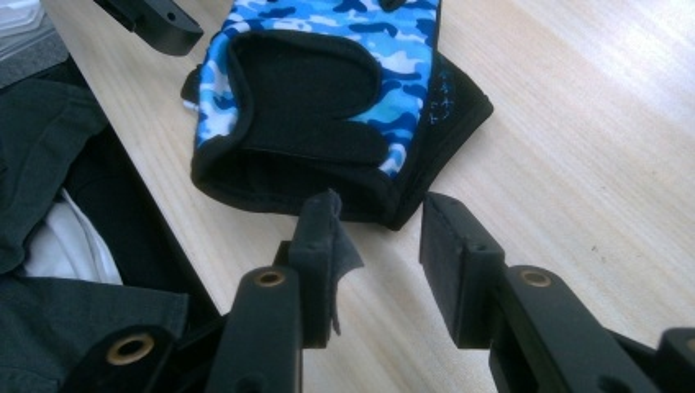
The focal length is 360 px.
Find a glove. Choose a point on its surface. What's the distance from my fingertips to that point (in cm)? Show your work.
Where the fingertips would meet: pixel (374, 217), depth ≈ 11.2 cm
Glove: pixel (336, 102), depth ≈ 12.7 cm
Forward = object depth - fingertip depth = 12.7 - 11.2 = 1.5 cm
Right of the fingertips ≈ -1.2 cm
Down from the fingertips ≈ -4.0 cm
Straight-line distance = sqrt(forward^2 + right^2 + down^2) = sqrt(1.5^2 + (-1.2)^2 + (-4.0)^2) = 4.4 cm
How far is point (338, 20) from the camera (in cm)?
14.3
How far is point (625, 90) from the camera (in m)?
0.156
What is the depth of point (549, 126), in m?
0.152
